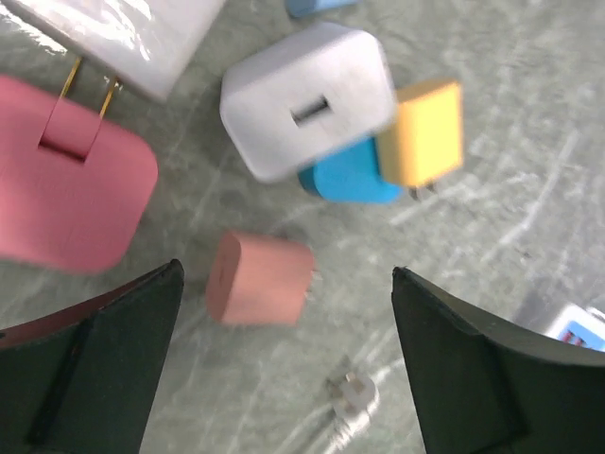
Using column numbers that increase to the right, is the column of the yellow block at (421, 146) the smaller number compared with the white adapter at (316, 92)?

no

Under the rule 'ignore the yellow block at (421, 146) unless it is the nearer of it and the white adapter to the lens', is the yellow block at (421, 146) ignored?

yes

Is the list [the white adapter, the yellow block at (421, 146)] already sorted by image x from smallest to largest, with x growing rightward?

yes

